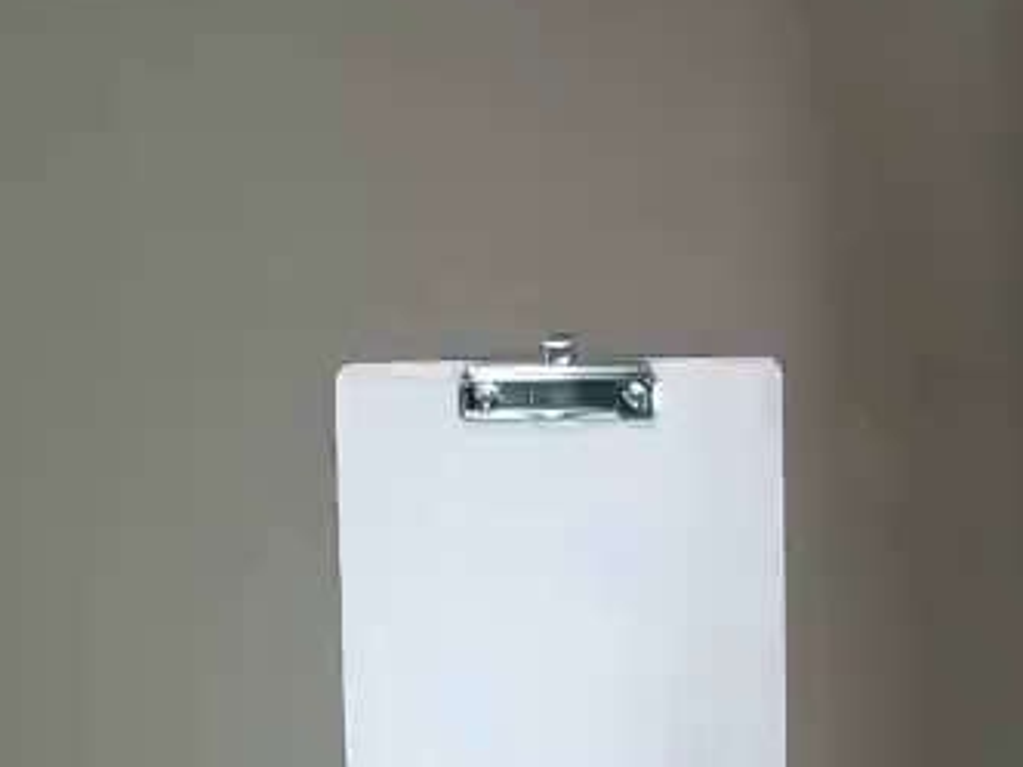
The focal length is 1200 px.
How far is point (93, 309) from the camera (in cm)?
59.7
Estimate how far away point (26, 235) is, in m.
0.596
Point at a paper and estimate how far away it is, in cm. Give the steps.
Location: (562, 657)
Endpoints: (342, 668), (783, 663)
Apparent span = sqrt((783 - 342)^2 + (668 - 663)^2) = 441 px
Physical span: about 22.2 cm
Distance from the camera = focal length * physical span / apparent span = 1200 * 22.2 / 441 = 60.4 cm
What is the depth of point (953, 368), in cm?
60.1
